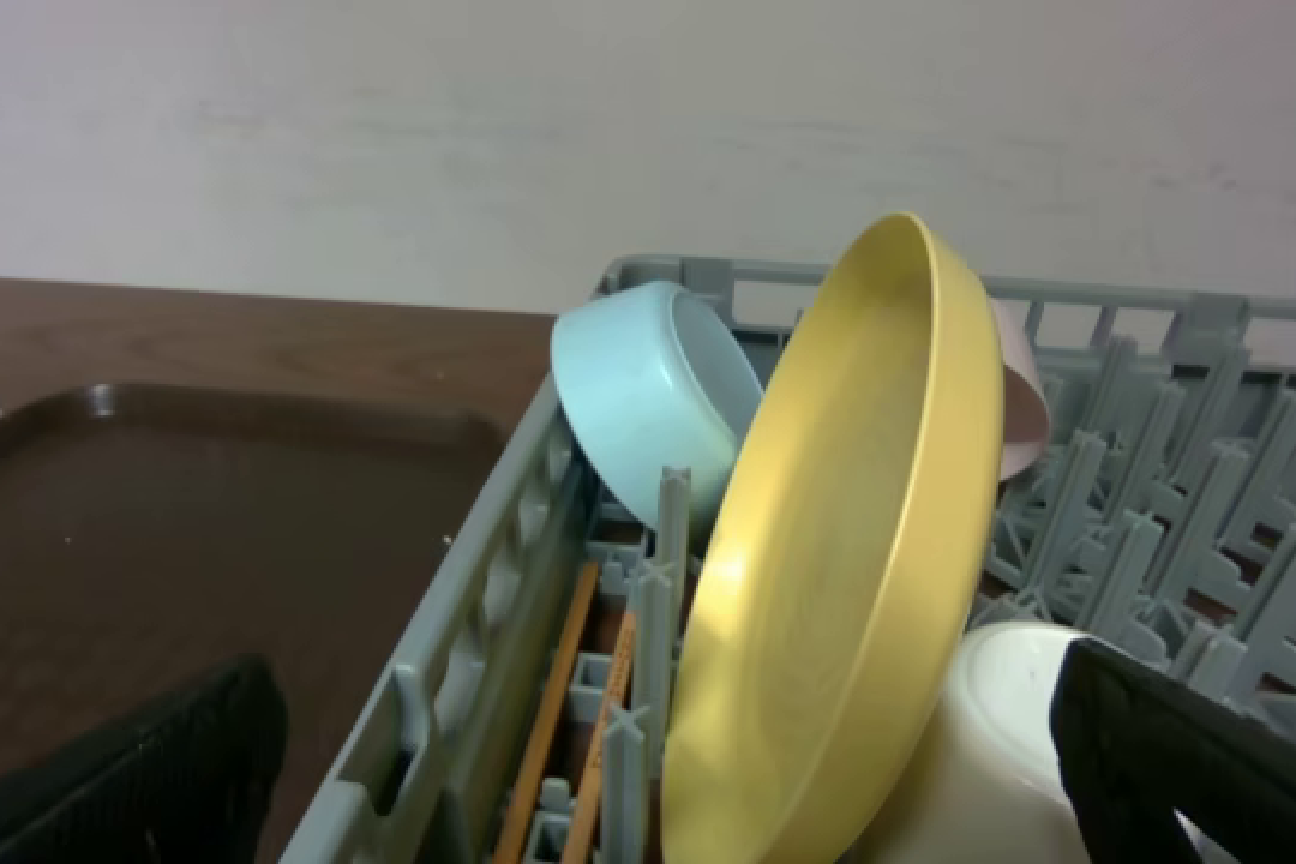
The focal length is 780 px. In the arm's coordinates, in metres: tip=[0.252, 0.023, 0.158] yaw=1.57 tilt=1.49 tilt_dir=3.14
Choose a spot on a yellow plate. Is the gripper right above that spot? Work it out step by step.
Yellow plate: pixel (826, 553)
Spot straight below the gripper: below the picture
Gap right in the picture ≈ 0.056 m
Gap up in the picture ≈ 0.134 m
Picture right, in the arm's axes = (cos(yaw), sin(yaw)) = (cos(1.57), sin(1.57)) = (0.001, 1.000)
Picture up, in the arm's axes = (-sin(yaw), cos(yaw)) = (-1.000, 0.001)
Move = gap right * picture right + gap up * picture up = 0.056 * (0.001, 1.000) + 0.134 * (-1.000, 0.001) = (-0.134, 0.056) m
Target = tip + move = (0.252, 0.023) + (-0.134, 0.056) = (0.118, 0.079) m
Distance to move = sqrt((-0.134)^2 + 0.056^2) = 0.145 m
Lined up (within 0.02 m)? 0.145 >= 0.02, so no
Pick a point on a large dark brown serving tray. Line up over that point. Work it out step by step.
Large dark brown serving tray: pixel (133, 529)
Spot straight below the gripper: below the picture
Gap right in the picture ≈ -0.256 m
Gap up in the picture ≈ 0.241 m
Picture right, in the arm's axes = (cos(yaw), sin(yaw)) = (cos(1.57), sin(1.57)) = (0.001, 1.000)
Picture up, in the arm's axes = (-sin(yaw), cos(yaw)) = (-1.000, 0.001)
Move = gap right * picture right + gap up * picture up = -0.256 * (0.001, 1.000) + 0.241 * (-1.000, 0.001) = (-0.241, -0.256) m
Target = tip + move = (0.252, 0.023) + (-0.241, -0.256) = (0.011, -0.233) m
Distance to move = sqrt((-0.241)^2 + (-0.256)^2) = 0.352 m
Already lined up (within 0.02 m)? 0.352 >= 0.02, so no
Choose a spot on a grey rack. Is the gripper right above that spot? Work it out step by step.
Grey rack: pixel (1237, 553)
Spot straight below the gripper: below the picture
Gap right in the picture ≈ 0.281 m
Gap up in the picture ≈ 0.231 m
Picture right, in the arm's axes = (cos(yaw), sin(yaw)) = (cos(1.57), sin(1.57)) = (0.001, 1.000)
Picture up, in the arm's axes = (-sin(yaw), cos(yaw)) = (-1.000, 0.001)
Move = gap right * picture right + gap up * picture up = 0.281 * (0.001, 1.000) + 0.231 * (-1.000, 0.001) = (-0.231, 0.281) m
Target = tip + move = (0.252, 0.023) + (-0.231, 0.281) = (0.021, 0.304) m
Distance to move = sqrt((-0.231)^2 + 0.281^2) = 0.364 m
Lined up (within 0.02 m)? 0.364 >= 0.02, so no
